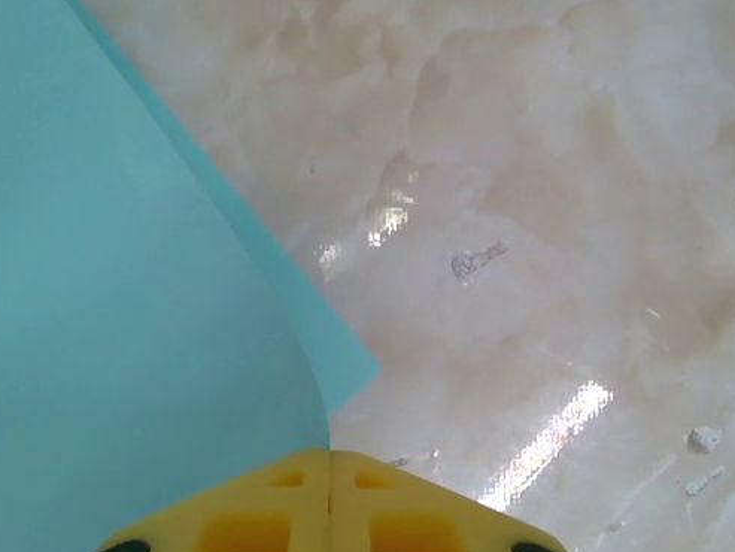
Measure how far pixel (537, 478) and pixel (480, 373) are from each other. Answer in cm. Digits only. 2.8
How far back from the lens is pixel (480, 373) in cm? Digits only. 13.8
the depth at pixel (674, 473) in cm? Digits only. 14.5
